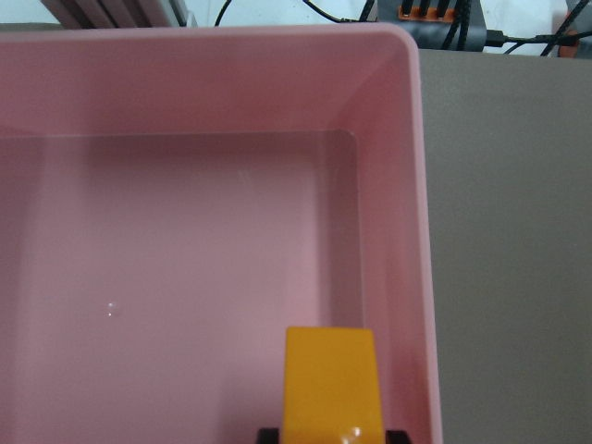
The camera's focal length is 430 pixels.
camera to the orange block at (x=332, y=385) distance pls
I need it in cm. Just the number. 14.1
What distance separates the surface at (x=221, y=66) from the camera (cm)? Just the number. 20.0
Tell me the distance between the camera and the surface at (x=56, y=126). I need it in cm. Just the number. 26.0
